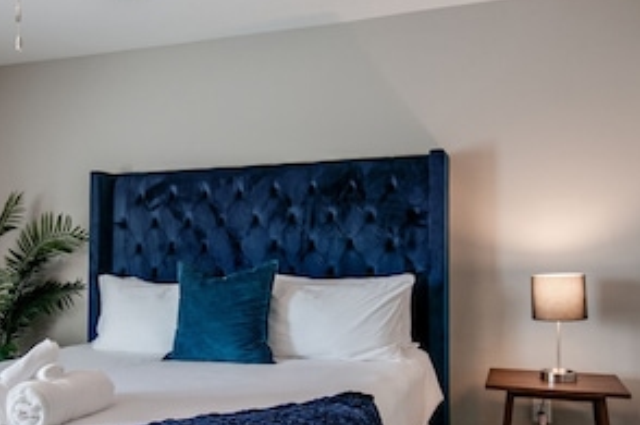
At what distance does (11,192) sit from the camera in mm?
4567

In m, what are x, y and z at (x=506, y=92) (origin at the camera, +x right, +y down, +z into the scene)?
(0.90, -0.57, 3.87)

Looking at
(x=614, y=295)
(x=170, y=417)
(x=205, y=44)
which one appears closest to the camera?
(x=170, y=417)

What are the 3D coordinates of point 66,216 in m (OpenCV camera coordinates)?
(-1.64, 0.02, 4.42)

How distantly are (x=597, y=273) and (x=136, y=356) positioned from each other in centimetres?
226

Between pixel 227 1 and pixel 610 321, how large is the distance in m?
2.43

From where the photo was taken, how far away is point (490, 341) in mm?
3747

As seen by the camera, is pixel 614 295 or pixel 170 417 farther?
pixel 614 295

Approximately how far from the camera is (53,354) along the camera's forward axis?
2.21 m

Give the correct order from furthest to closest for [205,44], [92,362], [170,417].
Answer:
[205,44], [92,362], [170,417]

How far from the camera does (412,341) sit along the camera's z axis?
11.8 feet

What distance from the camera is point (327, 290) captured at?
339 centimetres

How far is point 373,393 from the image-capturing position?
2465 mm

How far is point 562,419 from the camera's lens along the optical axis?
3645mm

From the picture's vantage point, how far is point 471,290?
380cm

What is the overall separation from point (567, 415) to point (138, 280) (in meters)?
2.33

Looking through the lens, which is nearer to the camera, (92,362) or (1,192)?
(92,362)

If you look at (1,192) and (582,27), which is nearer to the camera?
(582,27)

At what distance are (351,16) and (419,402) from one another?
2.11 meters

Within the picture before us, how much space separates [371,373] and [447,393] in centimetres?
95

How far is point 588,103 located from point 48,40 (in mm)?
2934

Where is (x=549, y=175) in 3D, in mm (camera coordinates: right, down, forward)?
(1092, -157, 3771)

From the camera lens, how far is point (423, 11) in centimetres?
399
